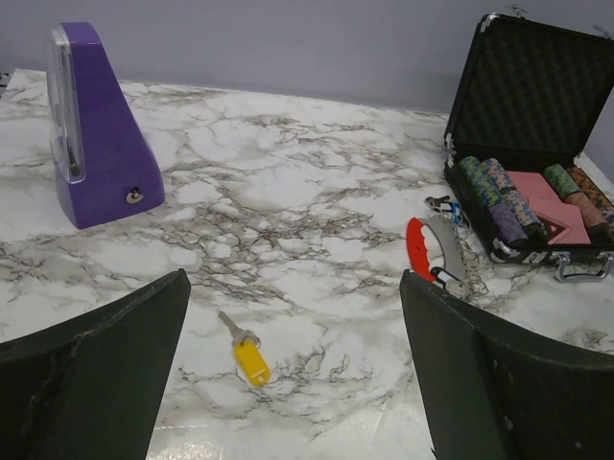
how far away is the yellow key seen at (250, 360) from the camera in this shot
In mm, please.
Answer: 375 millimetres.
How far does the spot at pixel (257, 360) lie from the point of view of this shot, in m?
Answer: 0.376 metres.
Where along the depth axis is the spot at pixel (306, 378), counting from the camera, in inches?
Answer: 15.0 inches.
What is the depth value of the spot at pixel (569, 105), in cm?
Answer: 67.1 centimetres.
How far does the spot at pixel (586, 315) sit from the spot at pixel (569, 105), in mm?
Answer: 384 millimetres.
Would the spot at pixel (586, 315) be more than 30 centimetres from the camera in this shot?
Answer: Yes.
